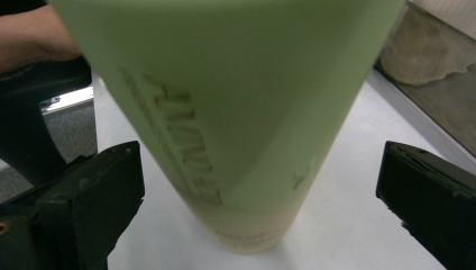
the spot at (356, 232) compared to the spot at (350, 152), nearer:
spot at (356, 232)
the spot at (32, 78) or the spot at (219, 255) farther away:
spot at (32, 78)
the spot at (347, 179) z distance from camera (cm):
20
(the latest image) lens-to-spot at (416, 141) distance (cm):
22
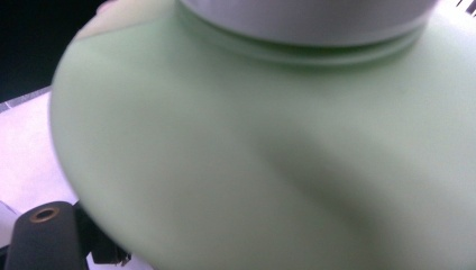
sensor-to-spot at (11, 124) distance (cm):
32
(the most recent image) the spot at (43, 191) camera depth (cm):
27
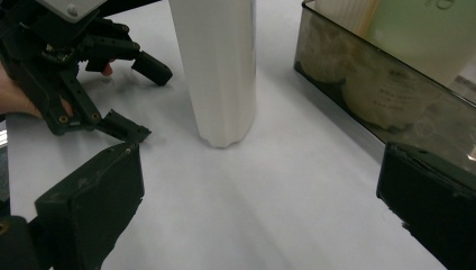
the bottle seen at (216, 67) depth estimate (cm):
17
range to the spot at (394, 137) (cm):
21
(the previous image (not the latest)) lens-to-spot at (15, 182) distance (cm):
27
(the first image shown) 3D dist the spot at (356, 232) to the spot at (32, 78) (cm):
36
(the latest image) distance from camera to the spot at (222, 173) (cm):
21
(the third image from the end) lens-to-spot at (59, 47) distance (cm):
25
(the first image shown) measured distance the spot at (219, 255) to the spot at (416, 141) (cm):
20
